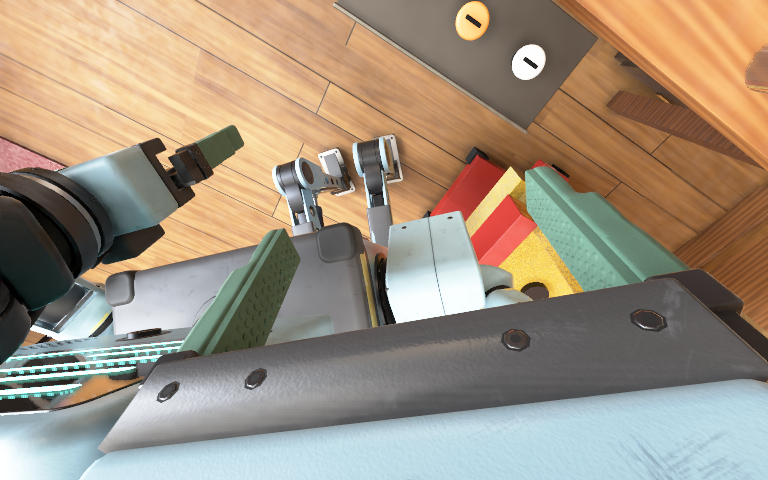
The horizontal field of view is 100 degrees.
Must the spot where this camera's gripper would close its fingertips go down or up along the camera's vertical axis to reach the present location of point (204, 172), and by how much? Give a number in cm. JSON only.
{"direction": "up", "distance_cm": 4.0}

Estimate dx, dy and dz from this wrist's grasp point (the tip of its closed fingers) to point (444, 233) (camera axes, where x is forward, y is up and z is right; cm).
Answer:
(25.5, -0.2, 6.7)

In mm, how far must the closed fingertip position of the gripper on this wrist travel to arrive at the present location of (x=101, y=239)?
195

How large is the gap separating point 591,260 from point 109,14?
5.307 ft

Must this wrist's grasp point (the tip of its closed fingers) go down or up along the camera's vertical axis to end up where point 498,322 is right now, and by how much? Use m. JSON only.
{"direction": "down", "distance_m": 0.025}

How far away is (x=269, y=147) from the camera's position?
1330 mm

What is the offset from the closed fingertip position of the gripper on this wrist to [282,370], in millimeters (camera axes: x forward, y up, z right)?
(-87, -36, -29)

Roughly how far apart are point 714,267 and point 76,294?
6.567ft

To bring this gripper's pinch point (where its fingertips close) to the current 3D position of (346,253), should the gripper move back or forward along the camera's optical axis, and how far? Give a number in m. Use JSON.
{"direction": "forward", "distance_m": 0.206}

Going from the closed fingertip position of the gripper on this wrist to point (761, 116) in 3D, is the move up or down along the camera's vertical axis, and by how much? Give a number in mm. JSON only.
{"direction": "up", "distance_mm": 177}

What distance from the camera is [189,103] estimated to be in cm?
125.3

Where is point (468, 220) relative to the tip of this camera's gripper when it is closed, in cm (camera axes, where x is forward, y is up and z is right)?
(82.6, 4.9, 24.5)

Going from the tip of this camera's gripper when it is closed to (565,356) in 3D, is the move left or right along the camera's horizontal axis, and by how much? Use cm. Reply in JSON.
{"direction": "right", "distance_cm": 2.0}

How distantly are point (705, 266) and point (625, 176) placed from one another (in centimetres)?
53.4

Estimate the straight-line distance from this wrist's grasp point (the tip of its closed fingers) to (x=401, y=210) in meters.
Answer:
1.311

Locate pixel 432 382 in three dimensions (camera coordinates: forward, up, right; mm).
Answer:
(54, -24, 8)

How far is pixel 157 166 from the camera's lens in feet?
0.724

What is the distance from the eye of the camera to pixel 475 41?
1.437ft

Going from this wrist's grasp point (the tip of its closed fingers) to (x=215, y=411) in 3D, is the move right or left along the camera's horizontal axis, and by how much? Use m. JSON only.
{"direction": "left", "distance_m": 0.040}

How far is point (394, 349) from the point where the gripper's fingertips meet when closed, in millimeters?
95
